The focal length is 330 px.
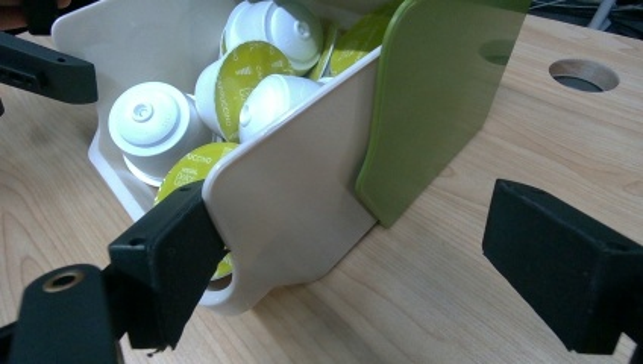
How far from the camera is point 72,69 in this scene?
14.9 cm

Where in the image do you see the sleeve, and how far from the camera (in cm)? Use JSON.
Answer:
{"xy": [431, 97], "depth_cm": 13.9}

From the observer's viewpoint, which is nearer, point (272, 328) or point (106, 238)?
point (272, 328)

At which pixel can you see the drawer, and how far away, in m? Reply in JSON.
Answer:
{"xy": [294, 197], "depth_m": 0.101}

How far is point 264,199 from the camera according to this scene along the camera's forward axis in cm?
9.1

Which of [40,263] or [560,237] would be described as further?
[40,263]

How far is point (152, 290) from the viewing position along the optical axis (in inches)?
2.48

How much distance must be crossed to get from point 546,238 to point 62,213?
26.9 cm

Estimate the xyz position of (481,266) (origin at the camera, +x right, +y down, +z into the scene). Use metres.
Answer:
(0.085, 0.045, 0.174)

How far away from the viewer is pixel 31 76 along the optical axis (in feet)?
0.48

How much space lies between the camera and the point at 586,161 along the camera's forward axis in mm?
213

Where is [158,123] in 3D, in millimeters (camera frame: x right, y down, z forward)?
(-79, -28, 159)

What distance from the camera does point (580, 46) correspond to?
0.985ft

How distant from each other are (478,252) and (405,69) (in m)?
0.12

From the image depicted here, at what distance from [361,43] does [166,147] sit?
111mm

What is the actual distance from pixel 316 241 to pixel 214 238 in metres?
0.07

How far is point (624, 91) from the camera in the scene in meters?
0.25

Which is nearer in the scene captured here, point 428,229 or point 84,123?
point 428,229

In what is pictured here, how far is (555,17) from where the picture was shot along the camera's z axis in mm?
1620
